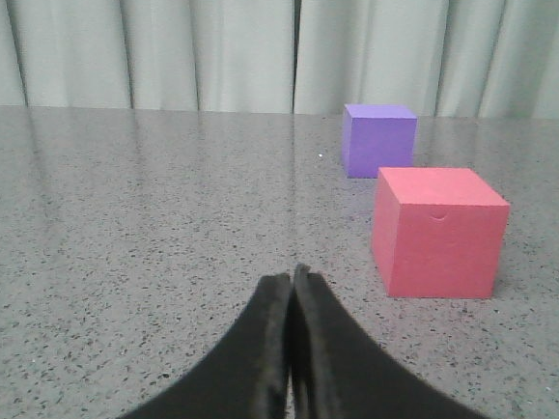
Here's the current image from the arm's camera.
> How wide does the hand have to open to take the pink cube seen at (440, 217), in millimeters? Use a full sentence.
Edge to edge, the pink cube seen at (440, 217) spans 80 mm.
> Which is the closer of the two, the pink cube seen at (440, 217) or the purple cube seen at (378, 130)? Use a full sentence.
When the pink cube seen at (440, 217) and the purple cube seen at (378, 130) are compared by distance to the camera, the closer is the pink cube.
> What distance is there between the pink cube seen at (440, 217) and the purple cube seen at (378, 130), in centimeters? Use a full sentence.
From the pink cube seen at (440, 217) to the purple cube seen at (378, 130) it is 20.0 cm.
